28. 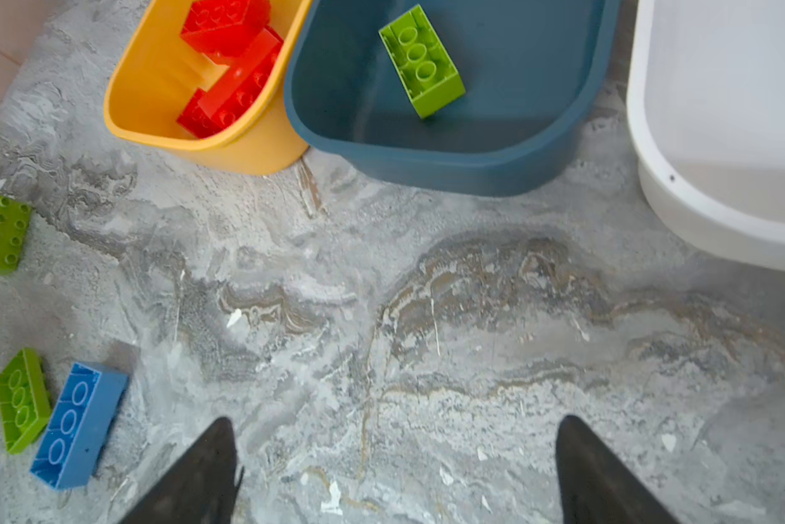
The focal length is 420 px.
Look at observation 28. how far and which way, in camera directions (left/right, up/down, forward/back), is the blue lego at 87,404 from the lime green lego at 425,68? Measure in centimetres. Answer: Left: 21.7 cm, down: 19.9 cm and forward: 0.9 cm.
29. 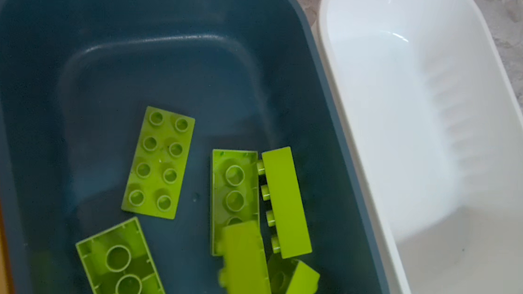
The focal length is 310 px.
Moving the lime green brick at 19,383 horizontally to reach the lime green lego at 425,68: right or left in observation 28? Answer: Right.
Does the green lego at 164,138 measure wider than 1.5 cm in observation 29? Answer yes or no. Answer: Yes.
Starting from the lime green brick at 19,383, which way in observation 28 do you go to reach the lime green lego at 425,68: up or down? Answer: Up.
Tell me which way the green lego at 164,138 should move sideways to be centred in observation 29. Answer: Right.
